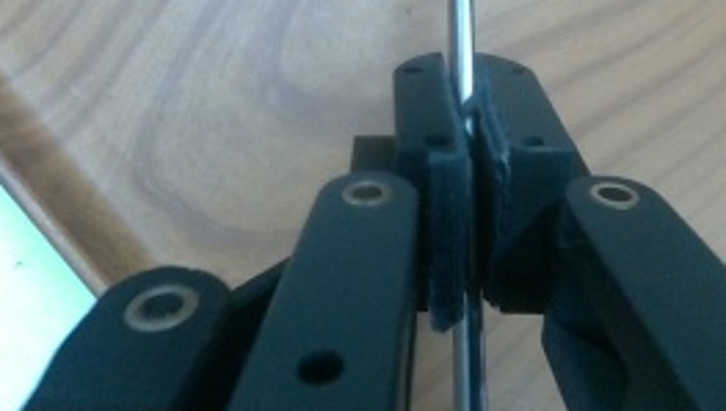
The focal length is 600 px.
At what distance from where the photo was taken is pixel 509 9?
12.2cm

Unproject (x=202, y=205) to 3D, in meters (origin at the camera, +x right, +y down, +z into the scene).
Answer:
(-0.030, 0.000, 0.117)

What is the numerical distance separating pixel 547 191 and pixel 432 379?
55mm

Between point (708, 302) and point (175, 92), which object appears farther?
point (175, 92)

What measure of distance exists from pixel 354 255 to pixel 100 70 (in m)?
0.07

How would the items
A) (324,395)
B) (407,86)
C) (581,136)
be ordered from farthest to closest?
(581,136) → (407,86) → (324,395)

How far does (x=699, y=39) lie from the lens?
4.98 inches

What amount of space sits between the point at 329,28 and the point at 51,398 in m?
0.08

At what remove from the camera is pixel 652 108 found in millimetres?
126

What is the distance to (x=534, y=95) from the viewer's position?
91 millimetres

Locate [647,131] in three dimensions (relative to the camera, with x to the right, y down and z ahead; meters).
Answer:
(0.063, -0.016, 0.126)

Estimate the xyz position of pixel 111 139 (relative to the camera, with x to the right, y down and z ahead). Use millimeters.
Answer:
(-47, -13, 116)

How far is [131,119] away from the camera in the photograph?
0.380 ft

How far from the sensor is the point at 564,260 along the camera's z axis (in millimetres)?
78

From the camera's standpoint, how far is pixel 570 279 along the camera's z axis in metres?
0.08

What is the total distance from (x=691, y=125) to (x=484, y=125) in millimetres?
66

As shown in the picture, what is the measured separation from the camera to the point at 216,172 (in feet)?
0.39

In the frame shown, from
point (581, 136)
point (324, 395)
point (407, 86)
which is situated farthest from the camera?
point (581, 136)

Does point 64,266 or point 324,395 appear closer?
point 324,395

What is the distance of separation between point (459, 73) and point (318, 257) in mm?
50

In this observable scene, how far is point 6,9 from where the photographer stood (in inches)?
4.47
